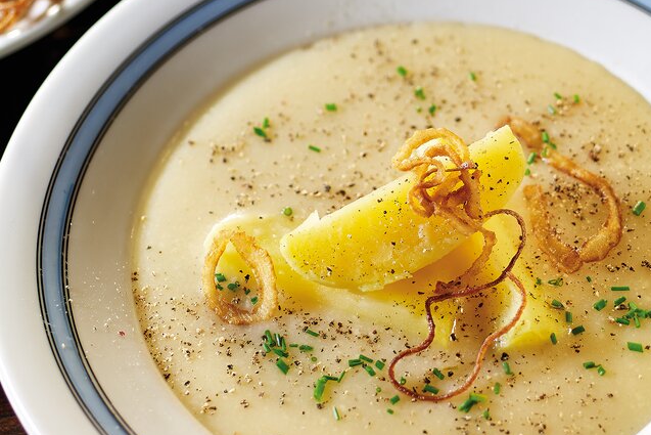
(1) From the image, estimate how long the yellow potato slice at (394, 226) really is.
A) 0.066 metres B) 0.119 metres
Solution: A) 0.066 metres
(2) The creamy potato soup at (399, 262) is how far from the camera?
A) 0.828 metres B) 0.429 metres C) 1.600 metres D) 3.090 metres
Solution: B) 0.429 metres
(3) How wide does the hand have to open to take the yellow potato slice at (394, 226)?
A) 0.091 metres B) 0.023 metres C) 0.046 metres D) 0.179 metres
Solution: B) 0.023 metres
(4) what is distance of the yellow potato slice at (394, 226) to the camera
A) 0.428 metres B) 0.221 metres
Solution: A) 0.428 metres
